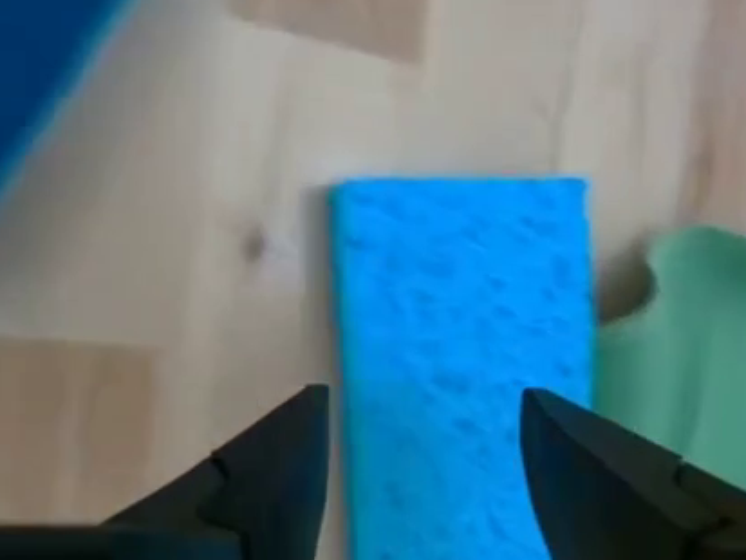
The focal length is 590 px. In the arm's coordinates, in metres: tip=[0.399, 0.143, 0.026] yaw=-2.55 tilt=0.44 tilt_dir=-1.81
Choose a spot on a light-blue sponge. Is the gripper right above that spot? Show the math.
Light-blue sponge: pixel (466, 389)
Where the gripper would land: (389, 389)
Gap right in the image: about 0.019 m
Gap up in the image: about -0.001 m
Image right, in the arm's axes = (cos(yaw), sin(yaw)) = (cos(-2.55), sin(-2.55)) = (-0.830, -0.558)
Image up, in the arm's axes = (-sin(yaw), cos(yaw)) = (0.558, -0.830)
Move = gap right * image right + gap up * image up = 0.019 * (-0.830, -0.558) + (-0.001) * (0.558, -0.830) = (-0.016, -0.010) m
Goal = tip + move = (0.399, 0.143) + (-0.016, -0.010) = (0.383, 0.133) m
Distance to move = sqrt((-0.016)^2 + (-0.010)^2) = 0.019 m
Lined up (within 0.02 m)? 0.019 < 0.02, so yes
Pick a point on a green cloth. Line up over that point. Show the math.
Green cloth: pixel (725, 398)
Where the gripper would land: (389, 389)
Gap right in the image: about 0.118 m
Gap up in the image: about -0.013 m
Image right, in the arm's axes = (cos(yaw), sin(yaw)) = (cos(-2.55), sin(-2.55)) = (-0.830, -0.558)
Image up, in the arm's axes = (-sin(yaw), cos(yaw)) = (0.558, -0.830)
Move = gap right * image right + gap up * image up = 0.118 * (-0.830, -0.558) + (-0.013) * (0.558, -0.830) = (-0.105, -0.055) m
Goal = tip + move = (0.399, 0.143) + (-0.105, -0.055) = (0.294, 0.088) m
Distance to move = sqrt((-0.105)^2 + (-0.055)^2) = 0.119 m
Lined up before the move (within 0.02 m)? 0.119 >= 0.02, so no
